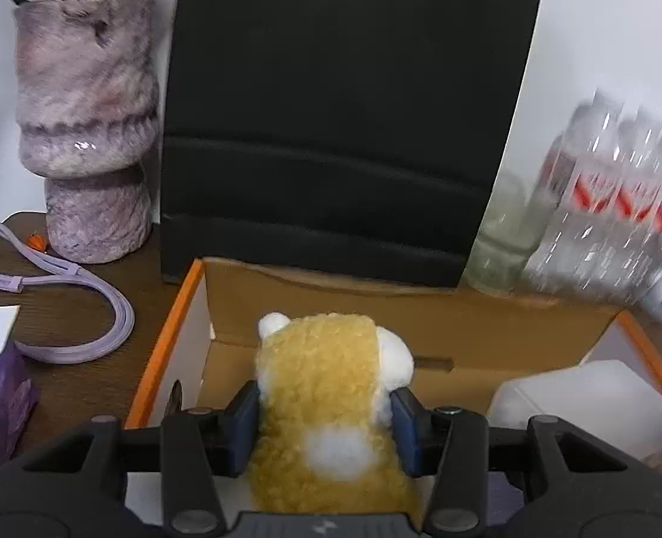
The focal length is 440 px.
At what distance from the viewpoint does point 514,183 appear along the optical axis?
44.1 cm

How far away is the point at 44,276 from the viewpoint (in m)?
0.35

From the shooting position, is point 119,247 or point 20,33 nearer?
point 20,33

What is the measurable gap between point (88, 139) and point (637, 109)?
21.35 inches

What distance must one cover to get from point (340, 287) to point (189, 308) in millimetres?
98

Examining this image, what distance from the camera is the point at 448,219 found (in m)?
0.34

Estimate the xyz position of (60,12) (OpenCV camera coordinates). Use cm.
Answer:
(-19.1, -18.5, 23.4)

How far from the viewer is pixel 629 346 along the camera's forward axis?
28.7 cm

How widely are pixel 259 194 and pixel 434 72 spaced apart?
159 millimetres

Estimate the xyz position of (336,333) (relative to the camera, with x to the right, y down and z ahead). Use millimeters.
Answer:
(2, 21, 144)

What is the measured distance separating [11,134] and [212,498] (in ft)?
1.73

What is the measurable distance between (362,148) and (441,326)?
140 mm

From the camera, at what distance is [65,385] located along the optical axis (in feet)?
0.84

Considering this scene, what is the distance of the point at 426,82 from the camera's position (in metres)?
0.29

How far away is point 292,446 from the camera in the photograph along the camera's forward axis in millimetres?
121

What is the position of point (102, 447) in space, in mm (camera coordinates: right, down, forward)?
(-47, 37, 78)

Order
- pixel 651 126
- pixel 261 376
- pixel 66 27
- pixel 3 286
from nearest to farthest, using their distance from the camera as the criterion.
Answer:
1. pixel 261 376
2. pixel 66 27
3. pixel 3 286
4. pixel 651 126

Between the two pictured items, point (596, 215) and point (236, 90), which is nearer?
point (236, 90)

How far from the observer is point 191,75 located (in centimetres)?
28.4

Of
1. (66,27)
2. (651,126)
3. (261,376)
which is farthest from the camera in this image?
(651,126)

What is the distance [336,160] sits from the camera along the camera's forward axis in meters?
0.32

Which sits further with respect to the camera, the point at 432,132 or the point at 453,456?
the point at 432,132

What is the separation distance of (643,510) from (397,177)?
29.5 centimetres
